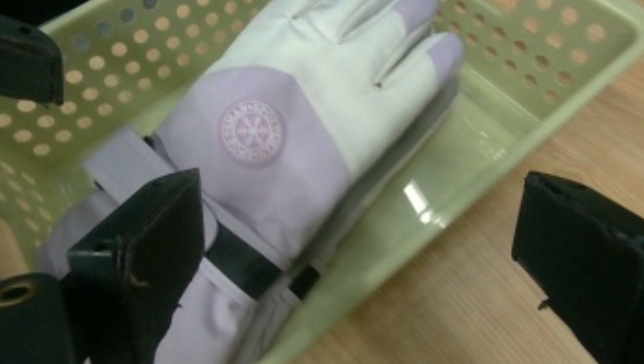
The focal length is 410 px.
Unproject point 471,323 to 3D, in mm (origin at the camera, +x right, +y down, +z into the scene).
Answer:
(75, 72, 206)

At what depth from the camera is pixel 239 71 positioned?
0.623ft

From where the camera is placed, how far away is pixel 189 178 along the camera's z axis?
8.3 cm

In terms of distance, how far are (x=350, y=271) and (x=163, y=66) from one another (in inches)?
7.03

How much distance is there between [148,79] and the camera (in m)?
0.264

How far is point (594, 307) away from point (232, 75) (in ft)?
0.541

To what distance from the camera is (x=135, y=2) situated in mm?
226

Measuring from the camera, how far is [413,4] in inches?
8.44

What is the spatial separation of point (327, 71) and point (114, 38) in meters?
0.133

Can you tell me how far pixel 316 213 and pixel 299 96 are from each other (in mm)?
55

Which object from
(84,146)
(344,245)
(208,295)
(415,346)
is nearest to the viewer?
(208,295)

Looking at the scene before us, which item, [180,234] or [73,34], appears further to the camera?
[73,34]

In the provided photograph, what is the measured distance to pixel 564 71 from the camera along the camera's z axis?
21.7 centimetres

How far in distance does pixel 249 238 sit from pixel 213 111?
0.060 meters

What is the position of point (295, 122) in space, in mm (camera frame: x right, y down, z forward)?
(-12, -27, 185)

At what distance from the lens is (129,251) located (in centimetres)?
6.1

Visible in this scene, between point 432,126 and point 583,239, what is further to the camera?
point 432,126

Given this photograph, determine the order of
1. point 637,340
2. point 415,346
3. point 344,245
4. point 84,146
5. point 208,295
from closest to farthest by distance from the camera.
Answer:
point 637,340 < point 208,295 < point 415,346 < point 344,245 < point 84,146

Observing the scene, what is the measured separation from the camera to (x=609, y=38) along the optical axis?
188 millimetres

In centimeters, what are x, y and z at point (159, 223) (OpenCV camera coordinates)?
(-2.8, 0.7, 6.9)

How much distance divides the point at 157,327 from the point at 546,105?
9.57 inches

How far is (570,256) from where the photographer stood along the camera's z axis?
7.8 cm

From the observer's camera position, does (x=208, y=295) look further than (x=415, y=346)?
No
